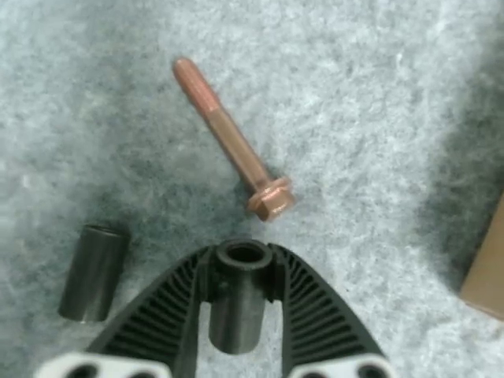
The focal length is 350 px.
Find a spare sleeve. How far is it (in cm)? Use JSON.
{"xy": [94, 273], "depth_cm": 13.1}
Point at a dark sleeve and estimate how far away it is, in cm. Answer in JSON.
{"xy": [236, 306], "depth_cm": 10.9}
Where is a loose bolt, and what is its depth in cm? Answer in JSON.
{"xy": [228, 138], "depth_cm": 13.7}
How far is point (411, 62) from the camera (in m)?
0.141
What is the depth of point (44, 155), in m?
0.148
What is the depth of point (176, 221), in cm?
14.1
